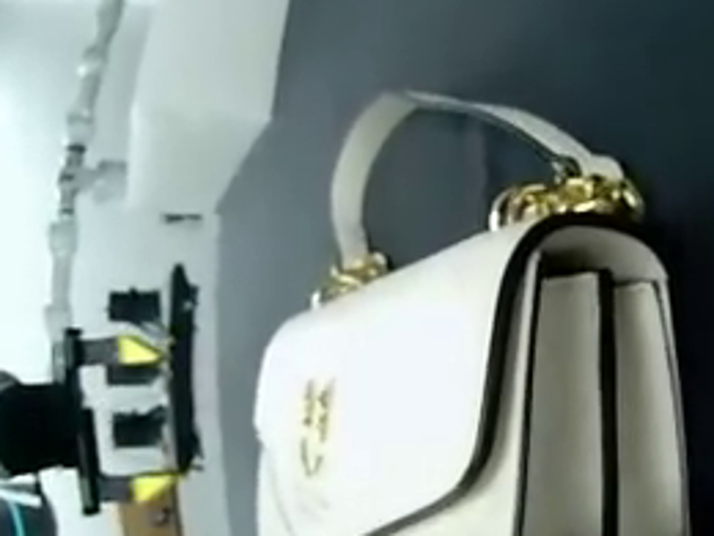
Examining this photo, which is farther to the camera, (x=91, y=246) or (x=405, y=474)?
(x=91, y=246)

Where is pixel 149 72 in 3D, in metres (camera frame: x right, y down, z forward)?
(-0.215, -0.194, 0.533)

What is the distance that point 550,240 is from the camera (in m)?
0.114

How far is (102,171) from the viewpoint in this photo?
81.02 inches

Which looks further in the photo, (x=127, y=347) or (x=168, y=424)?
(x=168, y=424)

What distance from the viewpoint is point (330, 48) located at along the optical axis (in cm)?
41.8

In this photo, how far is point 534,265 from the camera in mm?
112

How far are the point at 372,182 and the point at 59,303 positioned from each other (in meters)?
1.939

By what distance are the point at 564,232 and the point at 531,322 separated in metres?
0.021

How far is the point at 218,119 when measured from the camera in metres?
0.561

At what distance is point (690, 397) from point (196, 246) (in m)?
3.062

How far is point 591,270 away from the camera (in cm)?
12.0

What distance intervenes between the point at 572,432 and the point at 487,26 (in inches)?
6.78

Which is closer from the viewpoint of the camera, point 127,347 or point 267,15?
point 127,347

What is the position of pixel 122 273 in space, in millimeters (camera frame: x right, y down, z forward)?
(-1229, -17, 2857)

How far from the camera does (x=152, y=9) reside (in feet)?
10.162

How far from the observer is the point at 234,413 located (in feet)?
2.101

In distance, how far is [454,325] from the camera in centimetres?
12.1

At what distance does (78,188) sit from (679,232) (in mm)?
2234

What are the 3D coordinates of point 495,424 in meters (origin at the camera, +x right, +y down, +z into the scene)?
(0.026, 0.030, 0.106)

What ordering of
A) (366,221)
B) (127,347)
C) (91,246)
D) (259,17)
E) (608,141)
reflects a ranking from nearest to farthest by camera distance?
(608,141), (366,221), (127,347), (259,17), (91,246)

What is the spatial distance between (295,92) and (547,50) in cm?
34.5

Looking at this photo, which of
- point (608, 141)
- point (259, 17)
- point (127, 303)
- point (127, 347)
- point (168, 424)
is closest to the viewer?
point (608, 141)
